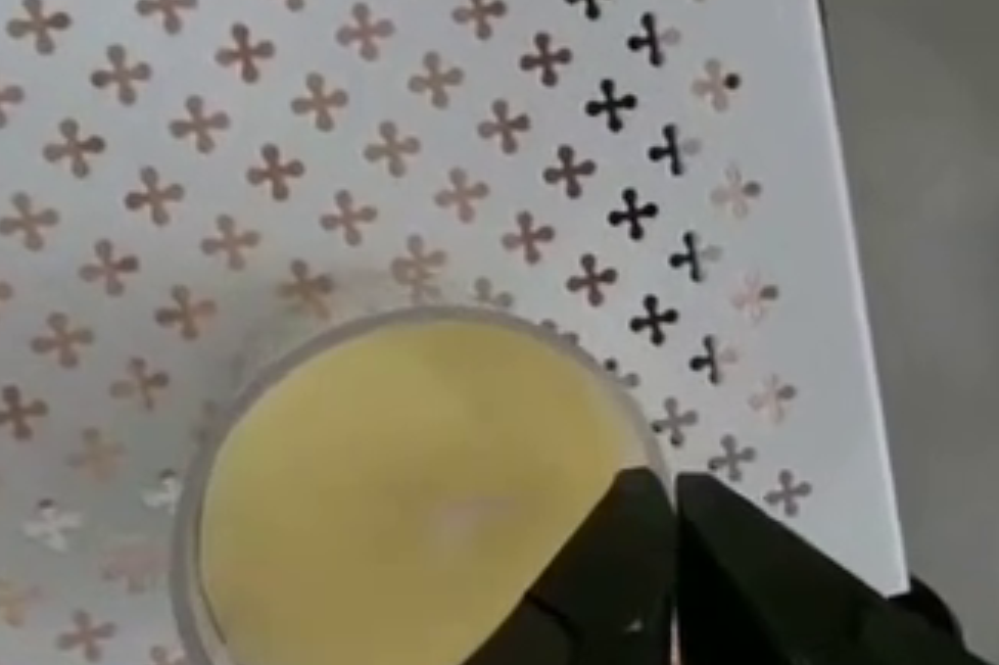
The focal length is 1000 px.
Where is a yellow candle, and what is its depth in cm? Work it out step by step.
Pixel: (393, 501)
Edge pixels: (234, 657), (546, 345)
Span in pixels = √((546 − 234)² + (657 − 345)²) = 441 px
True span ≈ 5.0 cm
Depth = focal length × true span ÷ span in pixels = 1000 × 5.0 ÷ 441 = 11.3 cm
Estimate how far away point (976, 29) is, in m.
1.299
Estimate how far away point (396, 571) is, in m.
0.114
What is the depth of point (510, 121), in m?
0.135
